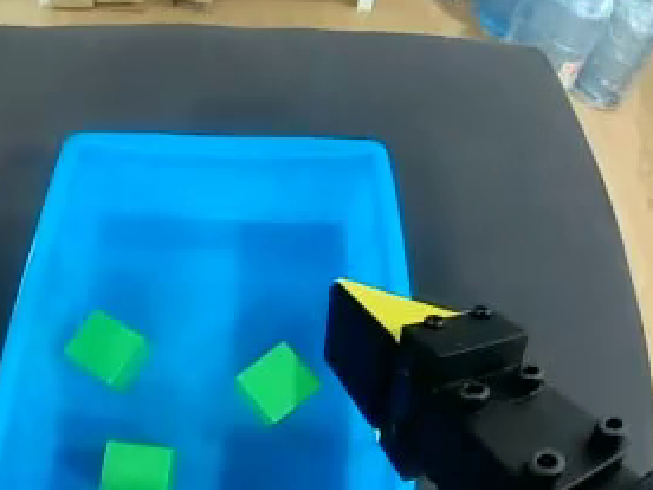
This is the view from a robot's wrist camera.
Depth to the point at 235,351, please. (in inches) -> 10.5 inches.
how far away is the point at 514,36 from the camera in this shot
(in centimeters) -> 138.9 centimeters.
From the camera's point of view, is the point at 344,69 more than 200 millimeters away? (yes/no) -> Yes.
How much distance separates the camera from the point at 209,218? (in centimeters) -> 29.5 centimeters.
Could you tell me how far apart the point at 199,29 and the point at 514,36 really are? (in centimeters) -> 130.3 centimeters.
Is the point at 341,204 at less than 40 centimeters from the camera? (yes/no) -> Yes.
